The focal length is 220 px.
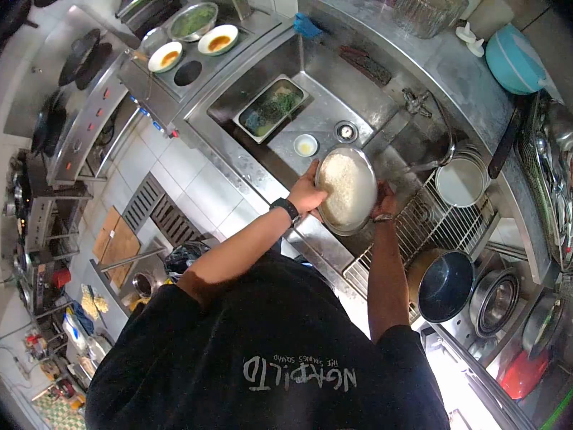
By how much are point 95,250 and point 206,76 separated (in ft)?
6.515

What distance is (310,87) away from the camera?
915 mm

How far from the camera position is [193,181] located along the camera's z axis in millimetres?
1416

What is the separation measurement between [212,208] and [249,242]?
3.812 ft

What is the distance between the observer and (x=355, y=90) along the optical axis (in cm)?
75.7

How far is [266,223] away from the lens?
0.411 m

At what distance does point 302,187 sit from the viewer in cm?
44.4

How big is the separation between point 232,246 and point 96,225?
2.048 meters

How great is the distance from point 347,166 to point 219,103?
524 mm

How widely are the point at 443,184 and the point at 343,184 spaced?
0.344 m

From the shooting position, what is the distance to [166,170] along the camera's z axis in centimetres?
145.6

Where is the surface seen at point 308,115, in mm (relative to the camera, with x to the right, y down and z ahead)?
(101, -446, 911)

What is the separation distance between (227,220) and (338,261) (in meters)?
1.018

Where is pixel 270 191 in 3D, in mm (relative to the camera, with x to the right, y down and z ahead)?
(-50, -74, 678)

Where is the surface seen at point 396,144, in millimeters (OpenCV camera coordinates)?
(481, -307, 843)

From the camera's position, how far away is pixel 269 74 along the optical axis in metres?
0.777

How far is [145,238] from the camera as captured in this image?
4.930ft

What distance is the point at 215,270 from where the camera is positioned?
366 mm
